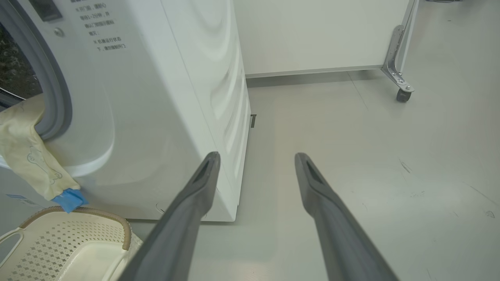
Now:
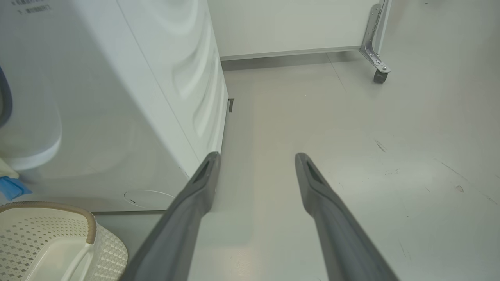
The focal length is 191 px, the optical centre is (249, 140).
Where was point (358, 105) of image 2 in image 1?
[381, 124]
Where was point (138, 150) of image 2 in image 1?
[177, 163]
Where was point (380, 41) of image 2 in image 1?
[402, 61]
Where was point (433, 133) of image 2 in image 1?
[461, 155]
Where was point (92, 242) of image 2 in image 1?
[127, 248]
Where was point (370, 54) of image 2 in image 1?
[392, 73]
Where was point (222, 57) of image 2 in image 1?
[246, 76]
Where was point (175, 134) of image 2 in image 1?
[210, 150]
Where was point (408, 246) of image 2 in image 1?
[436, 272]
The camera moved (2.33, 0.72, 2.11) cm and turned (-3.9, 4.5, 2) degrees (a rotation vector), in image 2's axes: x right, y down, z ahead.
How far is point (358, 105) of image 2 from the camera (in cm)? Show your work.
Match in image 1: (381, 124)
Lens distortion: small
Corrected for the turn = (381, 124) rotated by (3.9, -4.5, -2) degrees = (360, 108)
Disparity in y = 108 - 105 = 3 px, too small to triangulate
Depth ≈ 68.1 cm
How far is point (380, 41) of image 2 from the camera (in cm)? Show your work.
Match in image 1: (402, 61)
Lens distortion: too large to triangulate
Depth ≈ 82.7 cm
